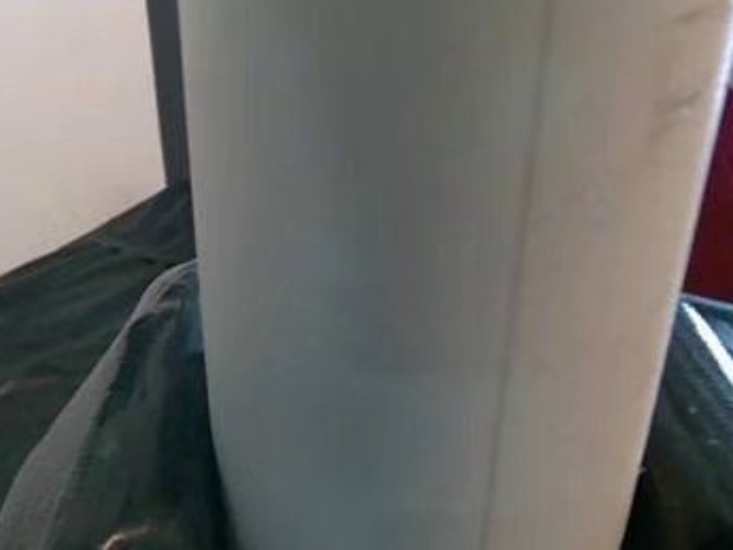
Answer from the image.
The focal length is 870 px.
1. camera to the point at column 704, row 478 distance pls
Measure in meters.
0.060 metres.
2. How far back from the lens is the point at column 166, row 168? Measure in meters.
0.852 metres.
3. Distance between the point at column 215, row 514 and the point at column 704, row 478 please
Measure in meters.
0.035 metres.
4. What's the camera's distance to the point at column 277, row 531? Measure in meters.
0.063 metres.
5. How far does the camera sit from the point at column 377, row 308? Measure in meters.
0.054 metres.
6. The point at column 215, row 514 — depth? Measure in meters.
0.065 metres.
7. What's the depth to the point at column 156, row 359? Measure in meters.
0.070 metres.
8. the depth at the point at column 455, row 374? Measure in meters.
0.055 metres.
